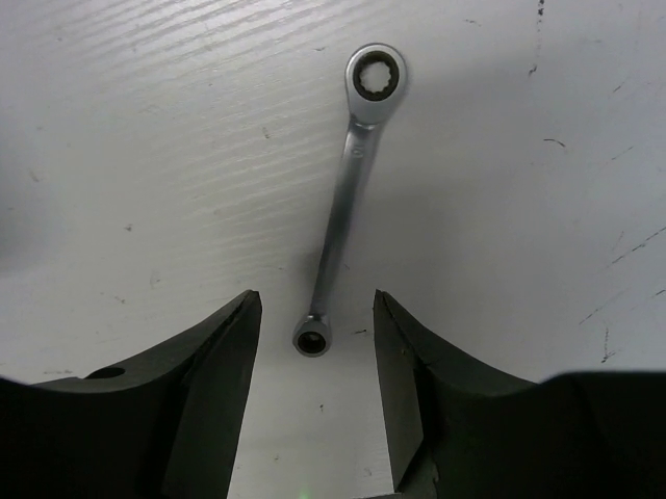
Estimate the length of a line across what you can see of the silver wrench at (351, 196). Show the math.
Physical size ≈ 13.6 cm
Edges: (321, 354), (382, 43)
Apparent size = √((382 − 321)² + (354 − 43)²) = 317 px
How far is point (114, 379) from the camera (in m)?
0.070
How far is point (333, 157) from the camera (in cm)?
16.2
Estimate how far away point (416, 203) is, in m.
0.170
